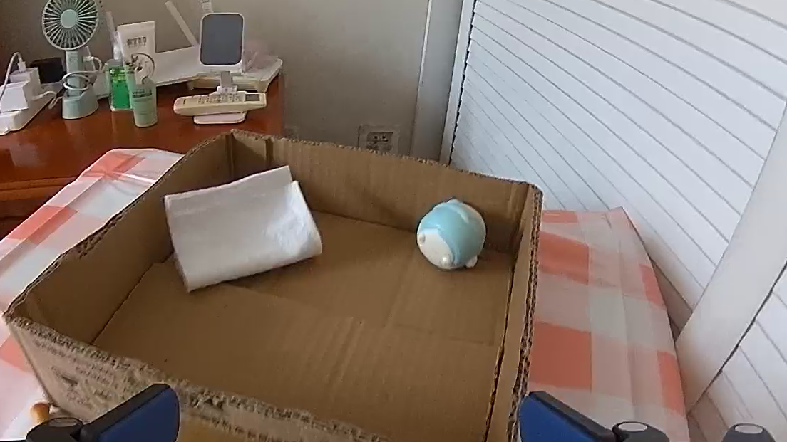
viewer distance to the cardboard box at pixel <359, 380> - 30 cm
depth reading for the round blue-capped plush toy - 36 cm
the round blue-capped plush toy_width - 5 cm
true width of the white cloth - 7 cm
